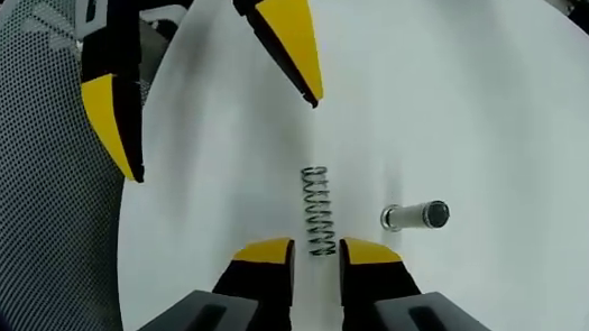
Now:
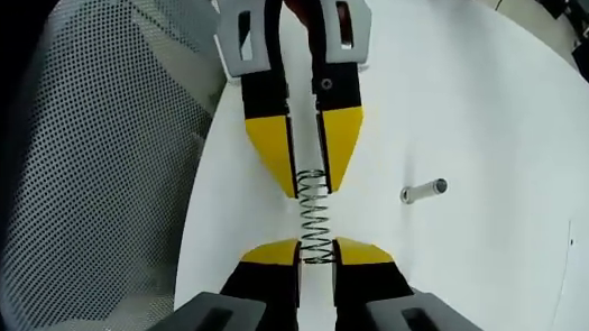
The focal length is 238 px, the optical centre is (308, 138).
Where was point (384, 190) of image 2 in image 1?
[351, 214]
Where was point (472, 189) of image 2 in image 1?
[491, 191]
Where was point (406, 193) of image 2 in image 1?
[389, 216]
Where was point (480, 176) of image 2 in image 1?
[500, 171]
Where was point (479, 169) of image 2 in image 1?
[497, 161]
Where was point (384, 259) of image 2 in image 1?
on the gripper
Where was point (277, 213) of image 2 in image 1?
[201, 254]
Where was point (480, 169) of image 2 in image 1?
[499, 161]
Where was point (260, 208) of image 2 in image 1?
[181, 247]
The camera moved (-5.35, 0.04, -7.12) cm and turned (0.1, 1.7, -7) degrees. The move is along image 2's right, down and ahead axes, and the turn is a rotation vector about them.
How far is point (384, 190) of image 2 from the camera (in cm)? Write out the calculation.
In image 1: (351, 214)
Lens distortion: small
Without the rotation = (351, 214) rotated by (-0.1, -1.7, 7) degrees = (334, 218)
Parallax in x = 334 − 384 = -50 px
Pixels from centre = 334 − 308 = 26 px
Depth = (focal length × move right − pixels from centre × move ahead) / parallax = (238 × (-5.35) − 26 × (-7.12)) / (-50) = (-1273.3 − (-185.12)) / (-50) = -1088.18 / (-50) = 21.8 cm
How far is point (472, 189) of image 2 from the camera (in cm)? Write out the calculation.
In image 1: (491, 191)
Lens distortion: too large to triangulate
Depth by eye ≈ 21.1 cm
